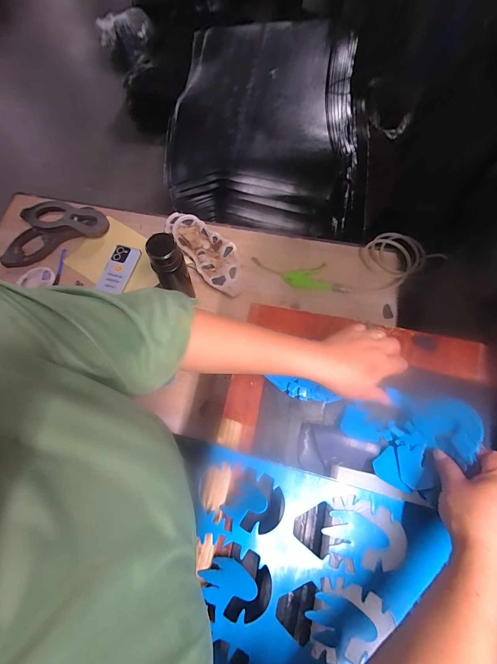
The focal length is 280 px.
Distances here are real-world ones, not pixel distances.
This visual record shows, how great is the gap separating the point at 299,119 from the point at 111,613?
124.4cm

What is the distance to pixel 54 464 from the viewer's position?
178 mm

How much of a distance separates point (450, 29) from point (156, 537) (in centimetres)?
195.7

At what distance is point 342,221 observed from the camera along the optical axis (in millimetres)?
1060

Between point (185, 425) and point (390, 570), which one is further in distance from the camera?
point (185, 425)

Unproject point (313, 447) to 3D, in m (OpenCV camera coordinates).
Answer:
(0.087, 0.161, 0.391)

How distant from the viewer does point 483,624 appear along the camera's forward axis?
21.9cm

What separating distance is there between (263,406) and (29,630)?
0.327m

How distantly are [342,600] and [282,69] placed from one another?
1.514 m

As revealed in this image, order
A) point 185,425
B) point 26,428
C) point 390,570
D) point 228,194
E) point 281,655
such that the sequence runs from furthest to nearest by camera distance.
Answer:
point 228,194
point 185,425
point 390,570
point 281,655
point 26,428

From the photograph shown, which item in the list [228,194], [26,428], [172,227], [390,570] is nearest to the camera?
[26,428]

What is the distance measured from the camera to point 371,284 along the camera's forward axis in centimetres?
79.4

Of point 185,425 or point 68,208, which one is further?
point 68,208

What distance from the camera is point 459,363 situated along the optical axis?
454 mm

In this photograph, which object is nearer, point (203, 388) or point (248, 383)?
point (248, 383)

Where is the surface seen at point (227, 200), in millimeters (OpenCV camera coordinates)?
(-79, -438, 990)

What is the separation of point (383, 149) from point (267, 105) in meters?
0.671

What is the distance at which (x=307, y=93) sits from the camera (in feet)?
3.593

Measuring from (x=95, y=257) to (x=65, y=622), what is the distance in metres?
0.897

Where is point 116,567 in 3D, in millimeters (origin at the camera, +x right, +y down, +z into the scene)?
(-91, 161, 176)

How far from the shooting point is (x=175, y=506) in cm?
24.6

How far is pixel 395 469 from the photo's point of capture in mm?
362

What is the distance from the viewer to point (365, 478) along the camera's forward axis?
35.6 cm
